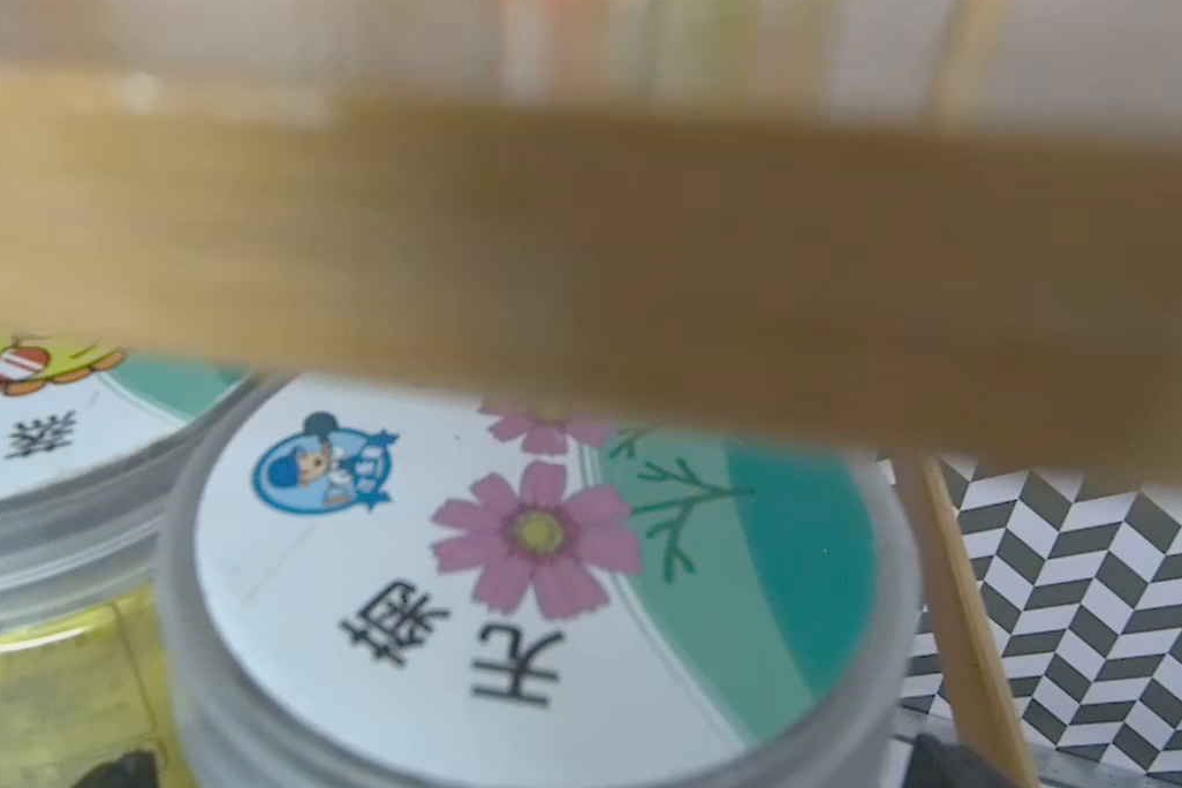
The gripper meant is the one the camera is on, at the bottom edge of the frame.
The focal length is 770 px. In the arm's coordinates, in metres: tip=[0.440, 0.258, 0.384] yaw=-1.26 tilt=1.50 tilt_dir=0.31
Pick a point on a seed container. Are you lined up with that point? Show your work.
Seed container: pixel (530, 575)
Spot straight below the gripper: (492, 785)
Gap right in the picture ≈ 0.005 m
Gap up in the picture ≈ 0.003 m
Picture right, in the arm's axes = (cos(yaw), sin(yaw)) = (cos(-1.26), sin(-1.26)) = (0.306, -0.952)
Picture up, in the arm's axes = (-sin(yaw), cos(yaw)) = (0.952, 0.306)
Move = gap right * picture right + gap up * picture up = 0.005 * (0.306, -0.952) + 0.003 * (0.952, 0.306) = (0.004, -0.004) m
Goal = tip + move = (0.440, 0.258) + (0.004, -0.004) = (0.444, 0.254) m
Length of the move = sqrt(0.004^2 + (-0.004)^2) = 0.006 m
Lined up (within 0.02 m)? 0.006 < 0.02, so yes
